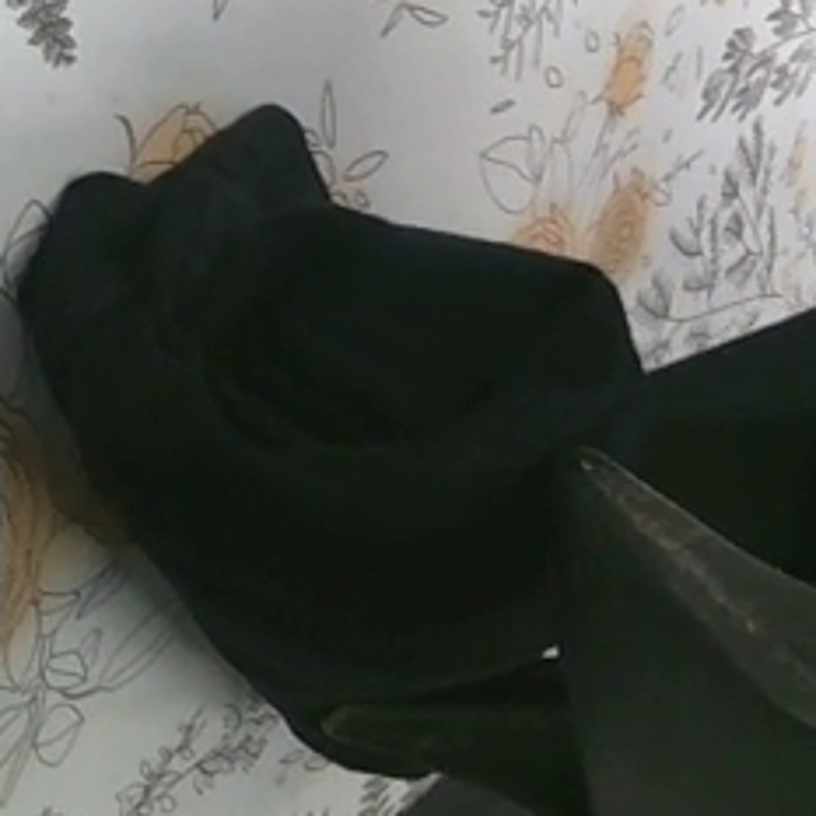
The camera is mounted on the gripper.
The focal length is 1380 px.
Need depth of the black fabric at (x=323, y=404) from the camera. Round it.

The black fabric at (x=323, y=404) sits about 16 centimeters away.

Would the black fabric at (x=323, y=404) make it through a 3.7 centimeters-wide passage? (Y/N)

N.

